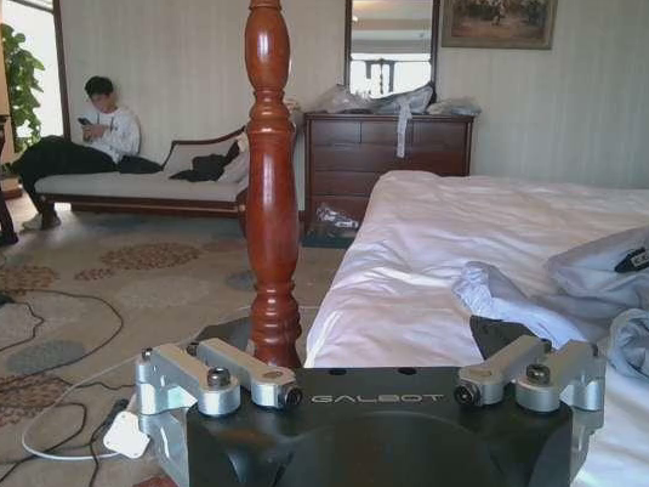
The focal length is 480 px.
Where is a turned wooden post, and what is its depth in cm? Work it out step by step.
Pixel: (267, 151)
Opposite edges: (249, 144), (294, 142)
Span in pixels = √((294 − 249)² + (144 − 142)²) = 45 px
Physical span ≈ 7.9 cm
Distance = focal length × physical span ÷ span in pixels = 480 × 7.9 ÷ 45 = 84.3 cm
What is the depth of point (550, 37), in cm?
352.9
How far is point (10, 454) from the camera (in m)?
1.206
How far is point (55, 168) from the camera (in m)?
3.453
